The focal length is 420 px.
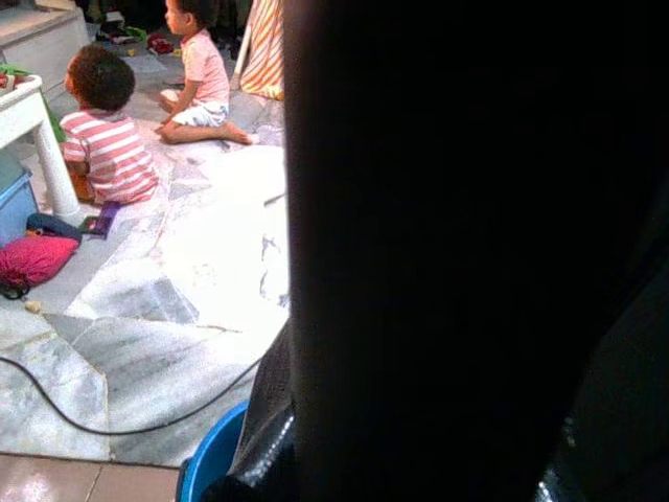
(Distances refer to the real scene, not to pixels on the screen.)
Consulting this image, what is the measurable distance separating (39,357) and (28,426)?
0.16 meters

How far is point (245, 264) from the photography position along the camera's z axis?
1199 mm

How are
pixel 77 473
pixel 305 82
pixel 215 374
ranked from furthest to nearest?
1. pixel 215 374
2. pixel 77 473
3. pixel 305 82

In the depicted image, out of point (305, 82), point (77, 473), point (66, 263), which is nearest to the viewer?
point (305, 82)

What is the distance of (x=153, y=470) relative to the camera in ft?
2.58

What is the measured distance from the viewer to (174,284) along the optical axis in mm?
1114

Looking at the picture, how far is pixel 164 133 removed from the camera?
1.63 m

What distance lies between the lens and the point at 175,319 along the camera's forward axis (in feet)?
3.38

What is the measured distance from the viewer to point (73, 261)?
1.14 m

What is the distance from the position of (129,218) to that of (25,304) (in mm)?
379

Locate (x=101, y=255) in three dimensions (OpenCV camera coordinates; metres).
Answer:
(-0.633, 0.027, 1.166)

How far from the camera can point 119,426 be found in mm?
835

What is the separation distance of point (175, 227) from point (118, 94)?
40.3 centimetres

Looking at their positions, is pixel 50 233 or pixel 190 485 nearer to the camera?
pixel 190 485

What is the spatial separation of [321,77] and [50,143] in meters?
1.27

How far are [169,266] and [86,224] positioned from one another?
1.011ft

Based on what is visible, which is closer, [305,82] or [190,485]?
[305,82]

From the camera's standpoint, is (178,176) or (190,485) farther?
(178,176)

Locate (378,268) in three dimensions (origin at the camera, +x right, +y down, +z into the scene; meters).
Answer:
(0.007, 0.003, 0.065)

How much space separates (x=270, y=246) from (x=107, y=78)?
2.105ft

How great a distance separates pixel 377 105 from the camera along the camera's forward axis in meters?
0.06

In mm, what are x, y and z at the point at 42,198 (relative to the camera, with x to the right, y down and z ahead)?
(-867, -142, 1271)

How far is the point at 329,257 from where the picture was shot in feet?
0.21
